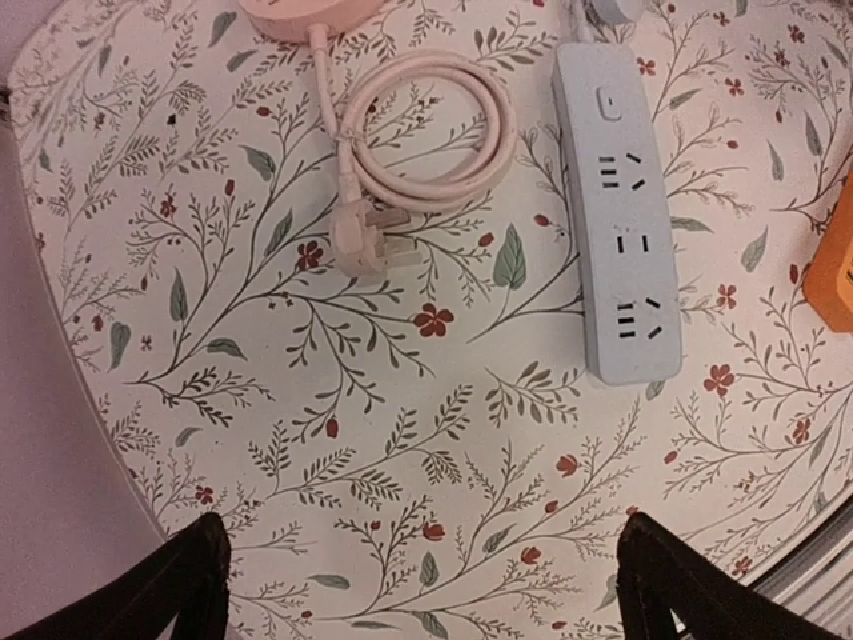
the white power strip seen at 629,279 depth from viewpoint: 194 mm
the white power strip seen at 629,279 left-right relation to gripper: right
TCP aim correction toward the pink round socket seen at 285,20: left by 80 mm and up by 148 mm
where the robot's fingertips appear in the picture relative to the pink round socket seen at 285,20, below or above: below
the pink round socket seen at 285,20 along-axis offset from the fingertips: 204 mm
